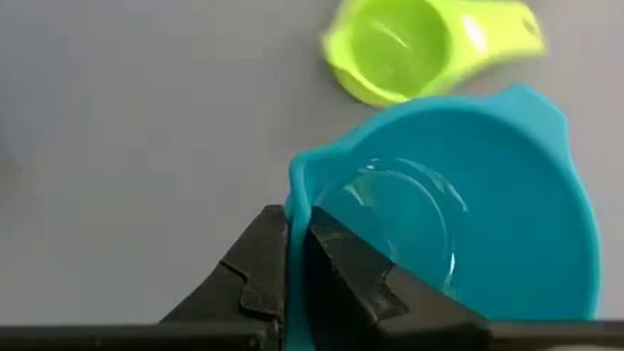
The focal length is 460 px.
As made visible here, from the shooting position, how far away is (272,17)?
0.266 metres

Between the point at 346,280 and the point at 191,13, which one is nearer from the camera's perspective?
the point at 346,280

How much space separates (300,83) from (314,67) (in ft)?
0.042

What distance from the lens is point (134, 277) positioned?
23.1cm

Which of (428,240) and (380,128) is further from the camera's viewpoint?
(428,240)

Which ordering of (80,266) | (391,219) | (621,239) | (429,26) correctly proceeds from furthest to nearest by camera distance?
(621,239) → (429,26) → (80,266) → (391,219)

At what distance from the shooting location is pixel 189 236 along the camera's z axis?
0.787 feet

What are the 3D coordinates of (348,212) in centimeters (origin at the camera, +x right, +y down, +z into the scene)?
(1.0, 1.0, 13.0)

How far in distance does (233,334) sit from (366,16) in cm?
23.2

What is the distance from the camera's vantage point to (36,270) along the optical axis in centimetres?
22.0

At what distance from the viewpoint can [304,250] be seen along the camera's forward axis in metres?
0.093

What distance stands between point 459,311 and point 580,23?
0.315m

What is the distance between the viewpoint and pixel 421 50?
258 mm

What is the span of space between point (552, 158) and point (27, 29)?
0.252 m

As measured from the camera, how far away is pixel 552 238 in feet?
0.415

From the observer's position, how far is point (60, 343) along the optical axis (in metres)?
0.034

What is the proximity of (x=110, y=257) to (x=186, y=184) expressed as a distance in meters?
0.054

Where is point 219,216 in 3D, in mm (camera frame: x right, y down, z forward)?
(-50, 22, 245)

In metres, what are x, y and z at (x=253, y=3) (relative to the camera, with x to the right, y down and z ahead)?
(-0.034, -0.100, 0.264)

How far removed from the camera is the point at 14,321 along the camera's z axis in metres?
0.215

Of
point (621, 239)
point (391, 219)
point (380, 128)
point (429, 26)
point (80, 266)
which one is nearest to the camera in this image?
point (380, 128)

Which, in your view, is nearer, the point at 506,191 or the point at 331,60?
the point at 506,191

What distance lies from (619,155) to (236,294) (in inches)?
12.35
